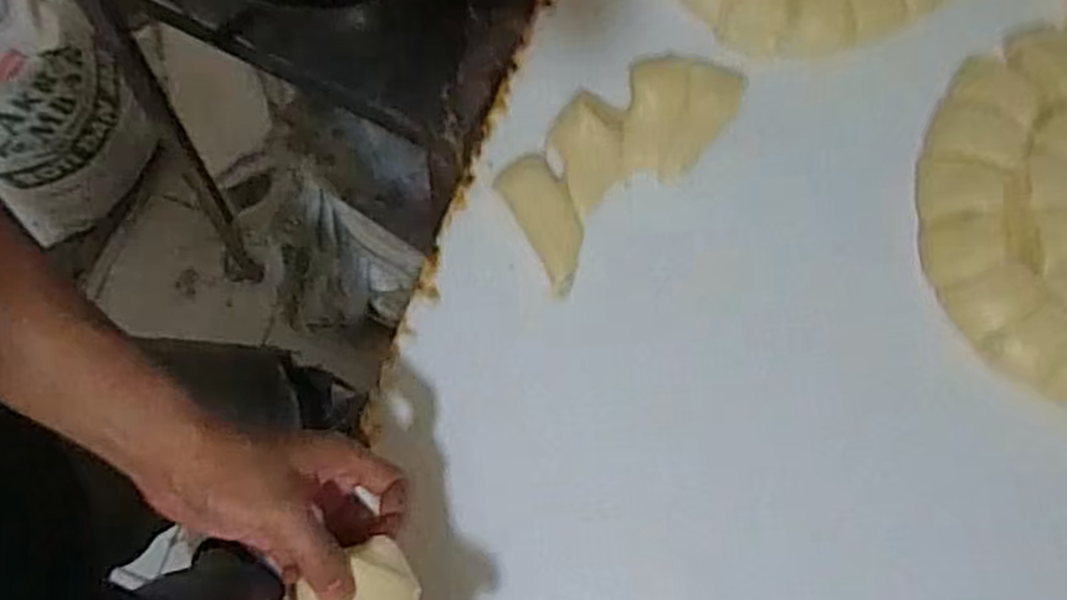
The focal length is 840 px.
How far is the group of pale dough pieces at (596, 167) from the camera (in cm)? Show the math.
Edge pixels: (730, 67), (535, 261)
Physical span ≈ 21.2 cm
Span in the image = √((730 - 535)² + (261 - 67)²) = 275 px
Depth = focal length · physical span / span in the image = 840 · 21.2 / 275 = 64.8 cm
